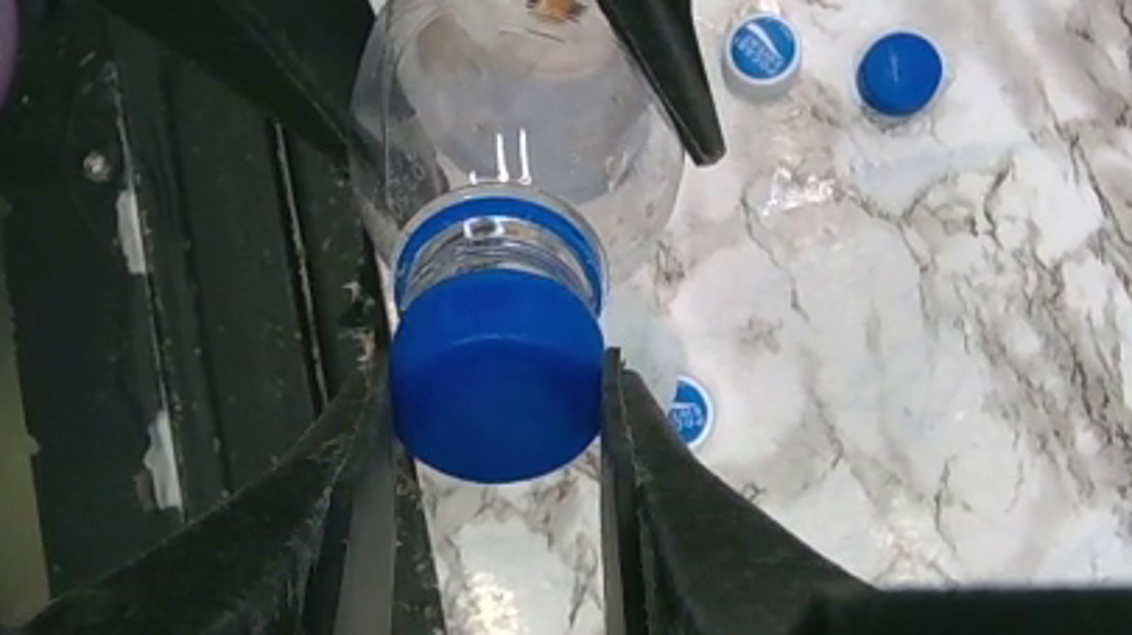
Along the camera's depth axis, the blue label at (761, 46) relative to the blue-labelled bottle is farther.
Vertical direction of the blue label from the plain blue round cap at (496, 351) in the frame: up
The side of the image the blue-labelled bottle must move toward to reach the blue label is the right.
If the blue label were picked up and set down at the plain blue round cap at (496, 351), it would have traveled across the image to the left.
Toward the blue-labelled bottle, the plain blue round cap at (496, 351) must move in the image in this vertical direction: up.
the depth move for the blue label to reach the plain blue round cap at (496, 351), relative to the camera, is closer
